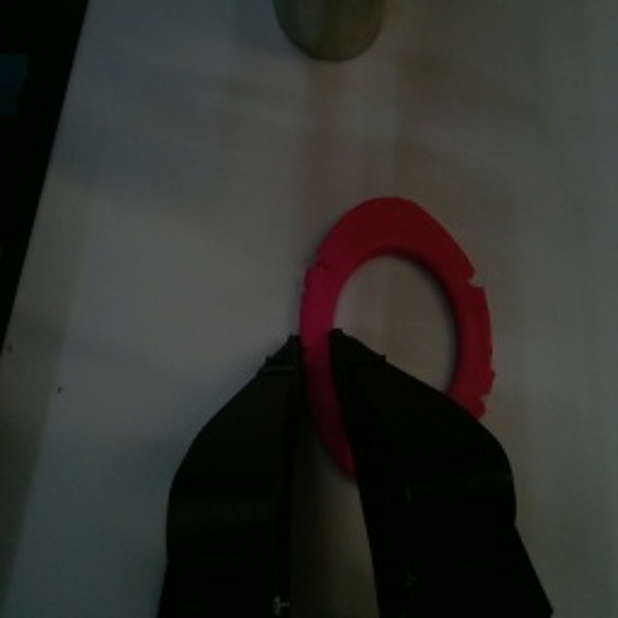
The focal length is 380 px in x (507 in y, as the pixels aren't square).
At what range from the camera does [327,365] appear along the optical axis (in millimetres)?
130

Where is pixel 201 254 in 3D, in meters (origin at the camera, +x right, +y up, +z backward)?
(-0.040, 0.016, -0.141)

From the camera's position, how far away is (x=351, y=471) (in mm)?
127

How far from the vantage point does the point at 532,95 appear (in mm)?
171

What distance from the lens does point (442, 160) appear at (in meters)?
0.16

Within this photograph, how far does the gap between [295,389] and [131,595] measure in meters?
0.07

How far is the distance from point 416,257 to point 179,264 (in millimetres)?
90

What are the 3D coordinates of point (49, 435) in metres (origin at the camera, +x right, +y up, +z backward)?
(-0.087, -0.032, -0.126)

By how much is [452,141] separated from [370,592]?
0.450 ft

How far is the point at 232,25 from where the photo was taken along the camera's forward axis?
0.523 feet

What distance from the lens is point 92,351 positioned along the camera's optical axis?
132 millimetres

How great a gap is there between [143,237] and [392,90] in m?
0.11

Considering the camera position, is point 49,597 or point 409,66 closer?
point 49,597

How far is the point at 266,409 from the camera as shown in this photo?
9.9 centimetres

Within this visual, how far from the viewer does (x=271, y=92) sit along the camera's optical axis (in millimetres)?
156

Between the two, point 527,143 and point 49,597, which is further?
point 527,143

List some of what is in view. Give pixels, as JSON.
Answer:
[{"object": "dough ring", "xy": [459, 290]}, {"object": "metal cutter", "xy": [336, 20]}]
